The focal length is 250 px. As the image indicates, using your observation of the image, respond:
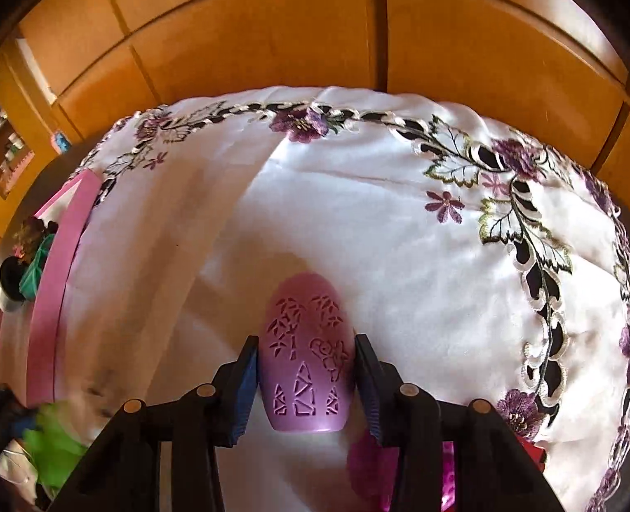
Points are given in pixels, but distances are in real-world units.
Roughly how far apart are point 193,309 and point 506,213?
0.703 ft

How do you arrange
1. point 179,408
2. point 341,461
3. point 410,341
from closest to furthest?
point 179,408 < point 341,461 < point 410,341

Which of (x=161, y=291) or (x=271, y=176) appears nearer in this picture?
(x=161, y=291)

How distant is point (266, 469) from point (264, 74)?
0.414 m

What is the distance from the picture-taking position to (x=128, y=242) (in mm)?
158

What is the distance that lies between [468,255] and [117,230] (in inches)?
10.34

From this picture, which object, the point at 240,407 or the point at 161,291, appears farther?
the point at 161,291

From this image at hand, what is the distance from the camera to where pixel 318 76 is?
27.9 centimetres

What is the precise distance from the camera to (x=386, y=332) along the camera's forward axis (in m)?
0.117

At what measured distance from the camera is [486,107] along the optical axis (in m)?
0.233

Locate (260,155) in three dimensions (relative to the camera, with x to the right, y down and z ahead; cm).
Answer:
(-4.2, -7.9, 18.5)

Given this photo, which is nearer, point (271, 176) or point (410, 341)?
point (410, 341)

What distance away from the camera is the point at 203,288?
0.440 ft

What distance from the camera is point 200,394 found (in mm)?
69

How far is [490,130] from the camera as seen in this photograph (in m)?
0.189

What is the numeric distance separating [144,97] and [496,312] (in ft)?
1.917

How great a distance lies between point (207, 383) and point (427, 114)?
0.873 feet

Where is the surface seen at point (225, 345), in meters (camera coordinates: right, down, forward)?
(-0.046, 0.046, 0.119)

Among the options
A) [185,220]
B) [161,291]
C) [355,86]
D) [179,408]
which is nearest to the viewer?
[179,408]

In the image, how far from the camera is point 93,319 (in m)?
0.127

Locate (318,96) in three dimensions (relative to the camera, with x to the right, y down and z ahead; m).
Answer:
(0.005, -0.170, 0.231)

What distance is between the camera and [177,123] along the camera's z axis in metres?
0.248

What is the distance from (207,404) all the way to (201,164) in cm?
18.7
